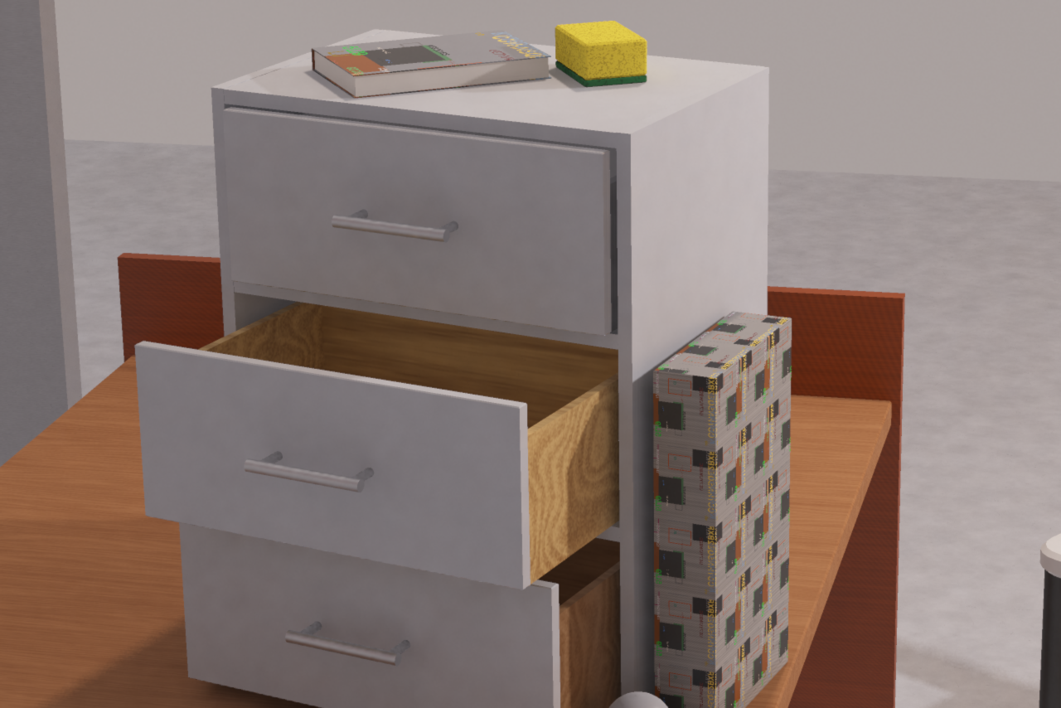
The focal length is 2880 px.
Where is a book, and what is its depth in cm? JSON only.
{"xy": [429, 63], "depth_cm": 246.4}
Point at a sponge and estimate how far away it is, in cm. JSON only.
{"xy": [601, 54], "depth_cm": 244.9}
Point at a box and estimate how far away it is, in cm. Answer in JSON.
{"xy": [722, 513], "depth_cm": 238.0}
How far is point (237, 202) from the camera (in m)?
2.486
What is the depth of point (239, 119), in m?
2.460
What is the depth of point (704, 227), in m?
2.441
